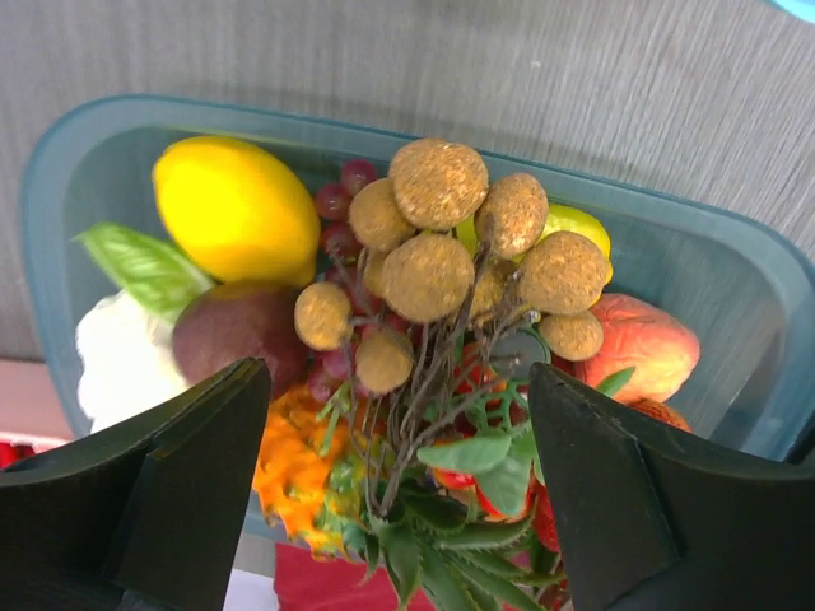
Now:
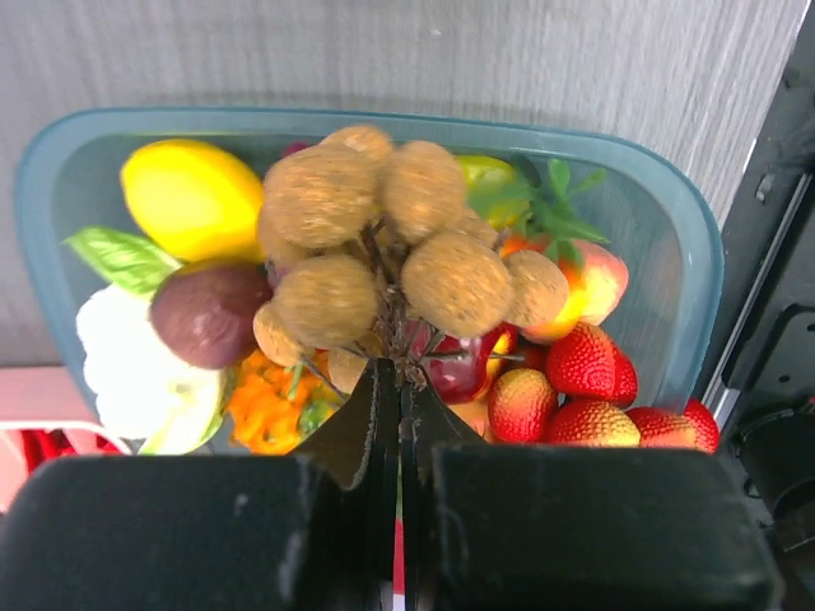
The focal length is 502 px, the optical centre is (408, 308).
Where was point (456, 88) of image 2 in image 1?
[545, 127]
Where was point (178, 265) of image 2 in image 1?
[209, 283]
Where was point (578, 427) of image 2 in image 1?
hidden
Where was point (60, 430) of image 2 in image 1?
[27, 445]
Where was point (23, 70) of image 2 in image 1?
[44, 29]
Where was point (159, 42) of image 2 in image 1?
[215, 23]
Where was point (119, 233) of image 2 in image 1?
[142, 236]
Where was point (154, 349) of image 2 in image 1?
[169, 377]
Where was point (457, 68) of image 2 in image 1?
[551, 105]
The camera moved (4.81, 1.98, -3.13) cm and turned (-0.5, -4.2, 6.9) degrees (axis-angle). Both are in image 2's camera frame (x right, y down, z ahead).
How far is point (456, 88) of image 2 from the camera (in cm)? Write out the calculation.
Same point in image 1: (545, 127)
Lens distortion: small
With the camera's turn undone = (545, 127) rotated by (0.5, 4.2, -6.9) degrees = (562, 100)
Parallax in x = 562 - 456 = 106 px
Pixels from centre = 562 - 408 = 154 px
Depth = (focal length * move right - pixels from centre * move ahead) / parallax = (502 * 4.81 - 154 * (-3.13)) / 106 = (2414.62 - (-482.02)) / 106 = 2896.64 / 106 = 27.3 cm
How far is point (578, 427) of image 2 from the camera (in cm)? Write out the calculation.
Same point in image 1: hidden, so can't triangulate
Depth ≈ 22.9 cm
